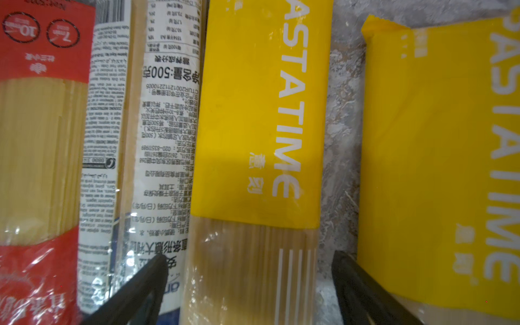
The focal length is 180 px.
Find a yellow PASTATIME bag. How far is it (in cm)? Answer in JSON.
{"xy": [439, 247], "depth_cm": 9.0}
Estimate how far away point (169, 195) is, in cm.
11.7
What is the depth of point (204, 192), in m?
0.113
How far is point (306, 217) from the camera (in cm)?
10.5
